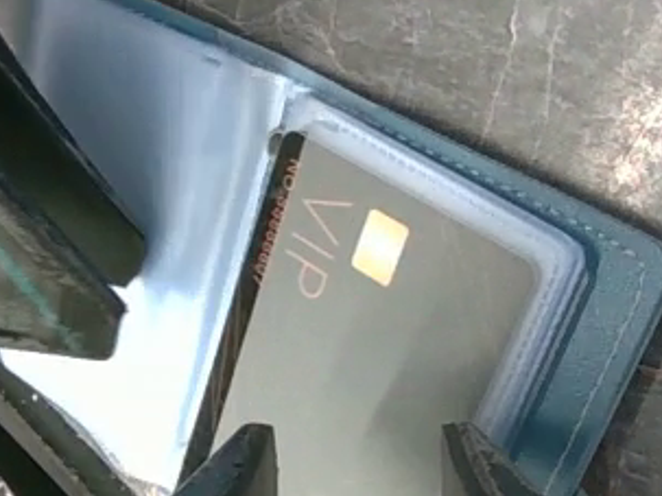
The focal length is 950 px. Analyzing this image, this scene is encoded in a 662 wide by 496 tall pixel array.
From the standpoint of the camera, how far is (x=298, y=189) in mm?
168

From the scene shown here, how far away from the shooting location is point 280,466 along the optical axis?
0.177 meters

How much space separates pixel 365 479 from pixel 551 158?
6.4cm

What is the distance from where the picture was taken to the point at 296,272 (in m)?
0.171

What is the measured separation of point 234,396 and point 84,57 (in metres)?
0.085

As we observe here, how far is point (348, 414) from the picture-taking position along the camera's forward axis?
16.7 centimetres

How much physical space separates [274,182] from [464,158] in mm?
37

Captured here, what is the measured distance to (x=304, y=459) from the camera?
174 millimetres

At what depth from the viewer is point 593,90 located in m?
0.145

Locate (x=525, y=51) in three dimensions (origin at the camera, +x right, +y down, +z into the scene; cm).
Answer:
(3.1, -3.1, 15.2)

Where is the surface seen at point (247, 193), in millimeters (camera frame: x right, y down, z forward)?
(-15, -10, 180)

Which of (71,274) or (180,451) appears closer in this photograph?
(71,274)

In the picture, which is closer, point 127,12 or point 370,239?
point 370,239

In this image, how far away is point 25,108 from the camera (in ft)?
0.609

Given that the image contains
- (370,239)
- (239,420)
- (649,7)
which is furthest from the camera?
(239,420)

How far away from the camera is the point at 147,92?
0.655 ft

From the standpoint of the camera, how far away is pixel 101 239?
7.81 inches

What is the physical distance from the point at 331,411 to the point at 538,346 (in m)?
0.043

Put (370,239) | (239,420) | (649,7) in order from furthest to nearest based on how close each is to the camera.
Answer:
1. (239,420)
2. (370,239)
3. (649,7)

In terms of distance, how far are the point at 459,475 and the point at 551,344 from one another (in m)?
0.036

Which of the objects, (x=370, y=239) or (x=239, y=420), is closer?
(x=370, y=239)

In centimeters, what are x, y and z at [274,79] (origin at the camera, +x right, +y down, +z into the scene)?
(-1.0, -3.1, 17.8)

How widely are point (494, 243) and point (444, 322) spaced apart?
0.052ft
